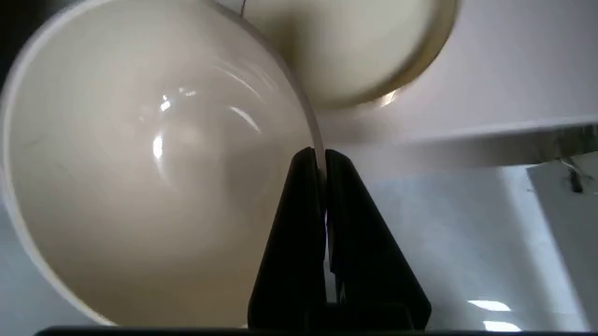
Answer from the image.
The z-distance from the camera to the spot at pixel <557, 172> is 13 inches.
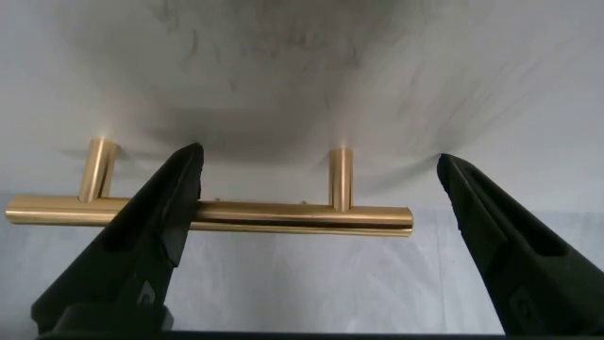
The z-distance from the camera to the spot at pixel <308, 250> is 21 inches.
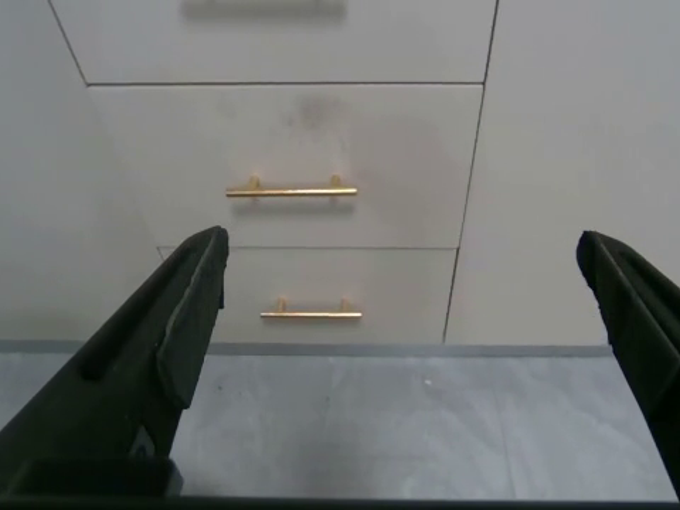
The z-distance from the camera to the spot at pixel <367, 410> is 31 inches.
